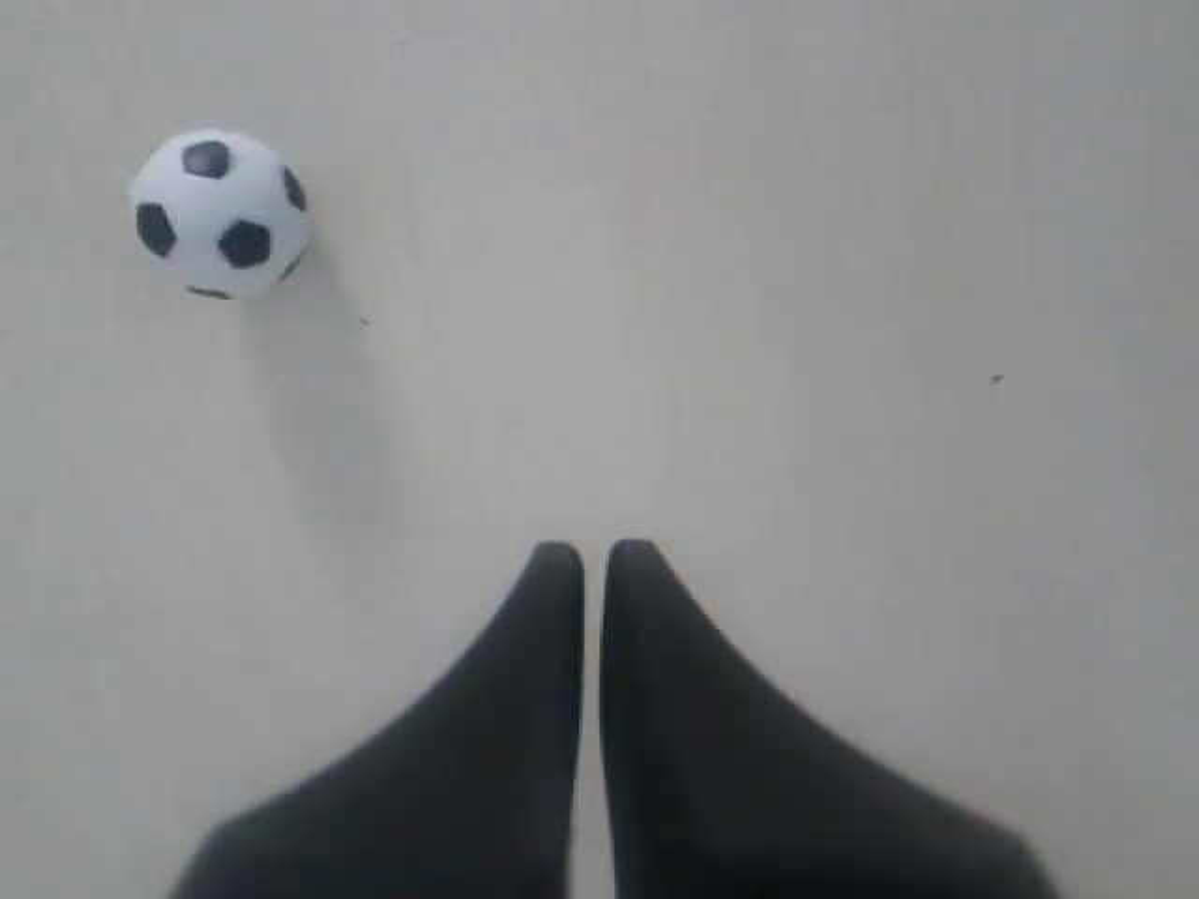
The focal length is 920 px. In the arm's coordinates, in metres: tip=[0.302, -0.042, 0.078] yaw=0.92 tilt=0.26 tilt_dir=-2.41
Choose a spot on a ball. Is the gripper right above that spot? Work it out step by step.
Ball: at (222, 210)
Spot straight below the gripper: (707, 428)
Error right in the picture ≈ -0.093 m
Error up in the picture ≈ 0.048 m
Picture right, in the arm's axes = (cos(yaw), sin(yaw)) = (cos(0.92), sin(0.92)) = (0.606, 0.796)
Picture up, in the arm's axes = (-sin(yaw), cos(yaw)) = (-0.796, 0.606)
Move = error right × picture right + error up × picture up = -0.093 × (0.606, 0.796) + 0.048 × (-0.796, 0.606) = (-0.095, -0.045) m
Target = tip + move = (0.302, -0.042) + (-0.095, -0.045) = (0.207, -0.087) m
Length of the move = √((-0.095)² + (-0.045)²) = 0.105 m
Lined up (within 0.02 m)? 0.105 ≥ 0.02, so no
